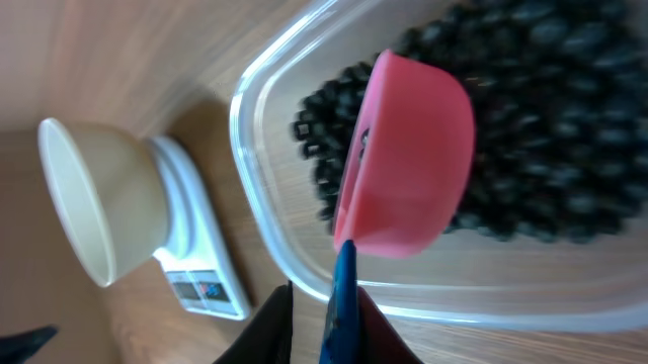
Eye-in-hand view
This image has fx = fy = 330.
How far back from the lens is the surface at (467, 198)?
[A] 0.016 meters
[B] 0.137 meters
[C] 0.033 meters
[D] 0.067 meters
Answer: B
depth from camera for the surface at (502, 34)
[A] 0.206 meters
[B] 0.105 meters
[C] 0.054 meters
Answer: B
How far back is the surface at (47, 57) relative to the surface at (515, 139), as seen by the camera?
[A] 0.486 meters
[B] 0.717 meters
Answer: A
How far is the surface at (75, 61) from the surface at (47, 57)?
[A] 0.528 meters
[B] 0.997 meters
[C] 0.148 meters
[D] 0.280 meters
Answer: C
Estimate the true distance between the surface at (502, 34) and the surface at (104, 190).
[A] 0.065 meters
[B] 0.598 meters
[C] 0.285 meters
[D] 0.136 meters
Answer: C
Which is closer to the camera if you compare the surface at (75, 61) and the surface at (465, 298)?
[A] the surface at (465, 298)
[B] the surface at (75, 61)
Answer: A
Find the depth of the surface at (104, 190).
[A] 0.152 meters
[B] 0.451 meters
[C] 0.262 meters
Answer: C
